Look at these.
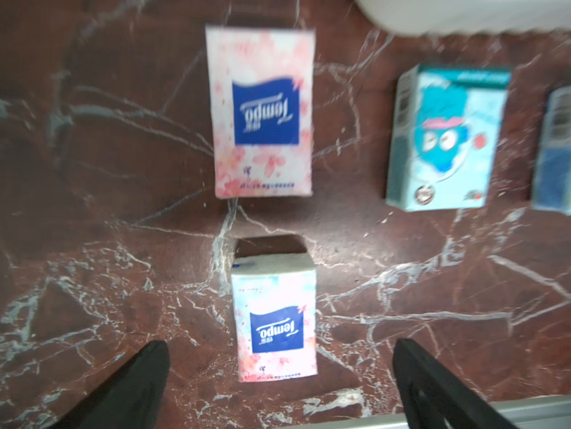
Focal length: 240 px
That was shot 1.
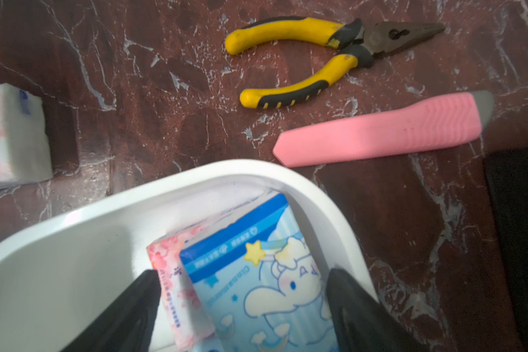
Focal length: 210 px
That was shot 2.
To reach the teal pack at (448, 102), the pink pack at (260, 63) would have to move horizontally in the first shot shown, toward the right.
